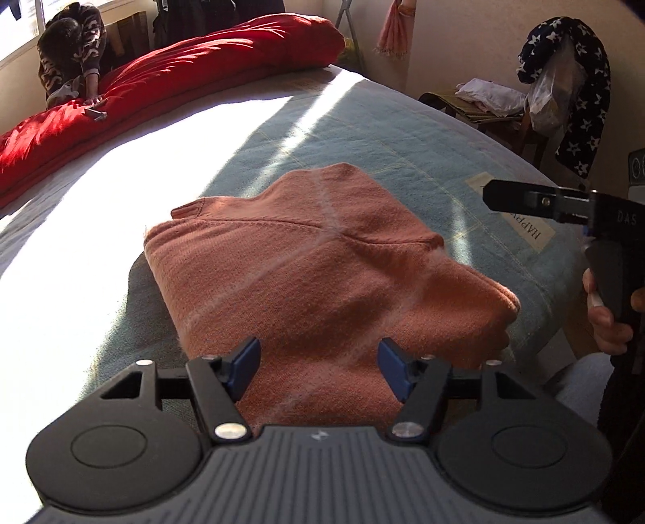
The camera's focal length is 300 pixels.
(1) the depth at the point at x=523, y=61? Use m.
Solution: 0.628
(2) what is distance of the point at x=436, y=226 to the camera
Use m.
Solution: 0.348
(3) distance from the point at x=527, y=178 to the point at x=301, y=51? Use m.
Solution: 0.710
